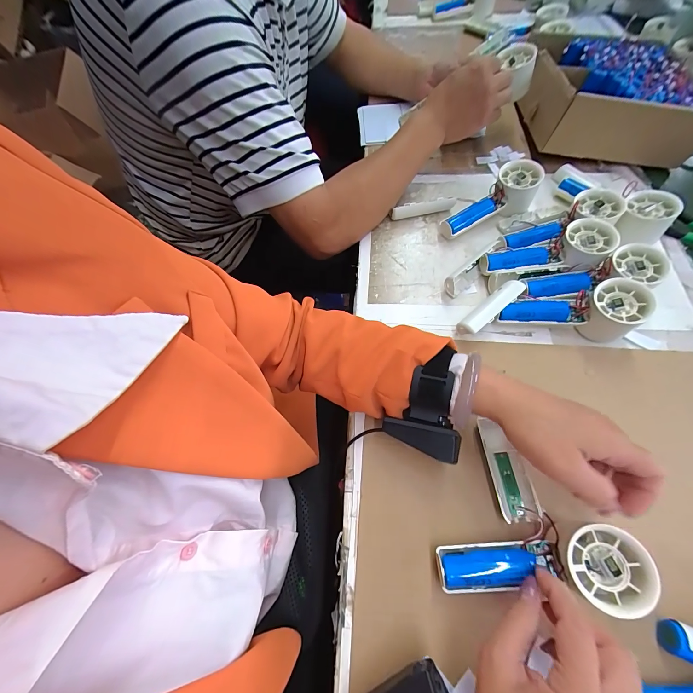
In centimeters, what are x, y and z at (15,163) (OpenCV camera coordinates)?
(-16.0, -8.8, 14.9)

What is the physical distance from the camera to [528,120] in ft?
1.696

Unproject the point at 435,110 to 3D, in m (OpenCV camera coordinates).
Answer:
(0.130, -0.347, 0.454)

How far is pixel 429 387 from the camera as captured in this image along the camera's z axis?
0.271m

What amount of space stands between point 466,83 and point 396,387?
441 millimetres

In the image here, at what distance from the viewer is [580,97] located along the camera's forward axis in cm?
42.8

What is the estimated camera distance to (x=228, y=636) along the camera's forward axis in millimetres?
205

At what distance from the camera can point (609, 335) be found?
355mm

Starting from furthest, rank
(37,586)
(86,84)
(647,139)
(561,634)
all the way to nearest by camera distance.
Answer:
(86,84) → (647,139) → (561,634) → (37,586)

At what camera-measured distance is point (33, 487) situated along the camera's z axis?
13.1 cm

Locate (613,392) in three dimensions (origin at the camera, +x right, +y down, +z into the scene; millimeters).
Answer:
(289, 50, 335)

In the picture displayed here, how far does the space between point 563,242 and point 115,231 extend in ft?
1.499

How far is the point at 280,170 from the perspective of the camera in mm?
371

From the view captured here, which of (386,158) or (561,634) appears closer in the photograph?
(561,634)

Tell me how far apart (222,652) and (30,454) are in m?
0.184

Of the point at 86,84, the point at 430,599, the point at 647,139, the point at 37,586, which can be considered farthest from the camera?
the point at 86,84

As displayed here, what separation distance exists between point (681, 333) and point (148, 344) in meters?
0.547

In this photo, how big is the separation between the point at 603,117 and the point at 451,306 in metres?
0.369

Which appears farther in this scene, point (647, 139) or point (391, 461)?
point (647, 139)

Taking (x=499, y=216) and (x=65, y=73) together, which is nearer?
(x=499, y=216)

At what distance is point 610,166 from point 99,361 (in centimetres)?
71.6

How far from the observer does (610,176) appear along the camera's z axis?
490 millimetres

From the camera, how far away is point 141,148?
0.466m
